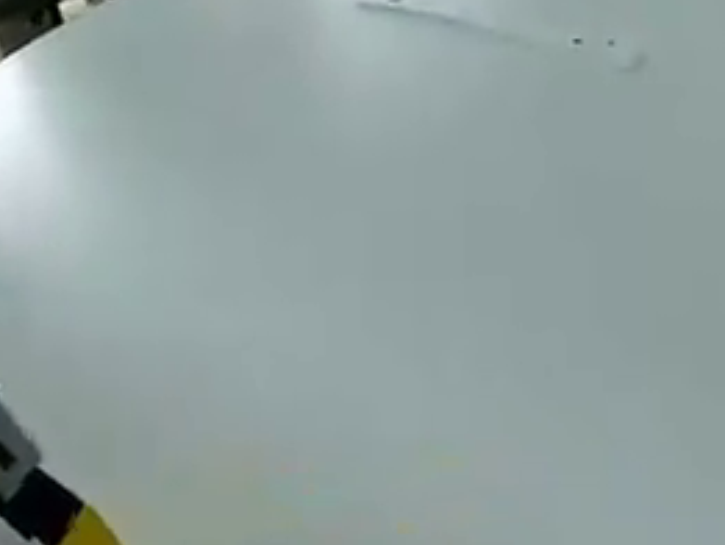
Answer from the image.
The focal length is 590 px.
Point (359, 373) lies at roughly 26.0 centimetres from the camera.
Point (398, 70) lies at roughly 45.8 centimetres from the camera.
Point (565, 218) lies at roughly 31.8 centimetres from the camera.
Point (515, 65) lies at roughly 45.0 centimetres from the camera.
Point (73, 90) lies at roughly 54.5 centimetres from the camera.
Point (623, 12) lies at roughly 52.8 centimetres from the camera.
